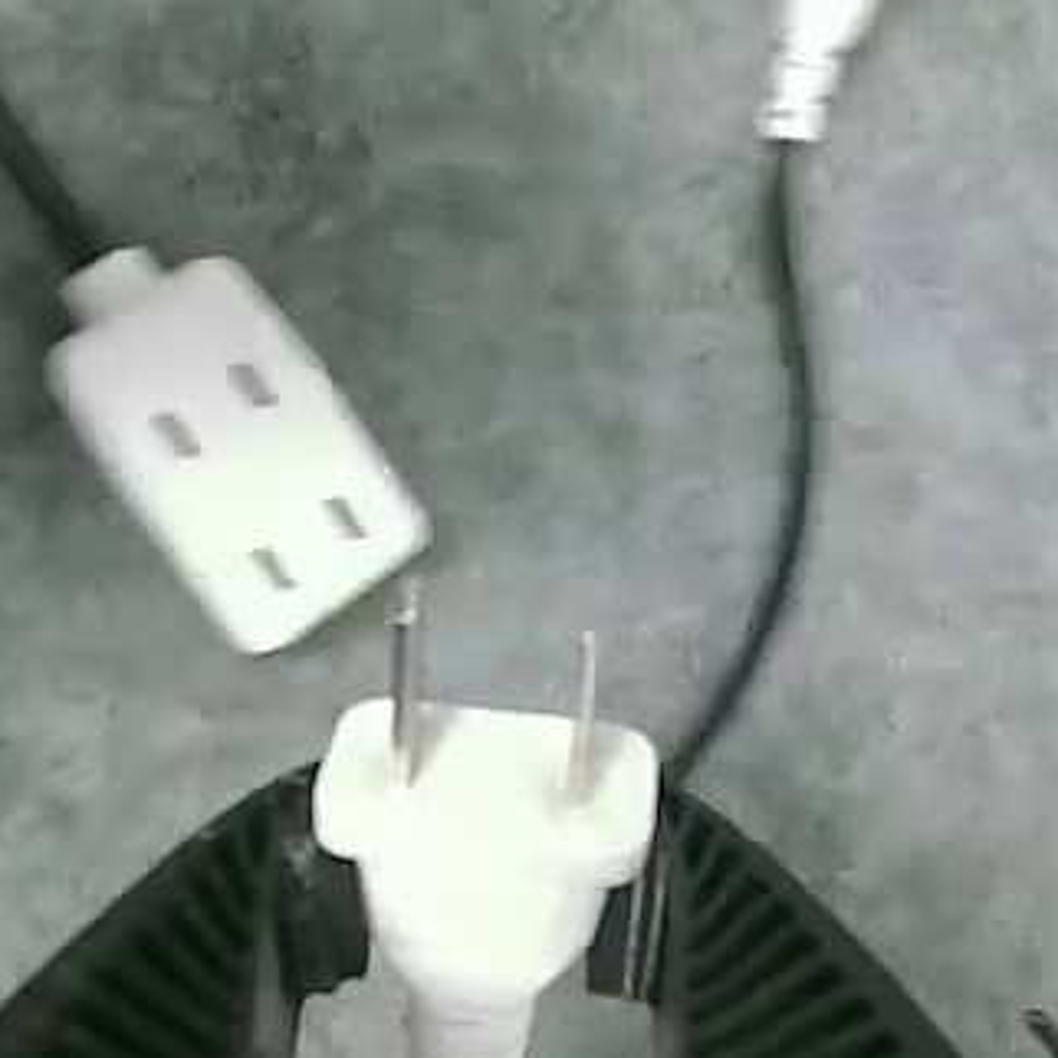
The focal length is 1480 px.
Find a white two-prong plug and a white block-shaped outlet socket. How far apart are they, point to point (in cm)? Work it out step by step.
White two-prong plug: at (481, 816), depth ≈ 12.3 cm
White block-shaped outlet socket: at (231, 445), depth ≈ 19.9 cm
Difference across the image ≈ 5.4 cm
Depth difference = 19.9 − 12.3 = 7.6 cm
Distance = √(difference across the image² + depth difference²) = √(5.4² + 7.6²) = 9.3 cm
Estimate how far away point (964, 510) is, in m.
0.255
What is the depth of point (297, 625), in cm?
20.1
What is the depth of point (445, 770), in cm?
12.6
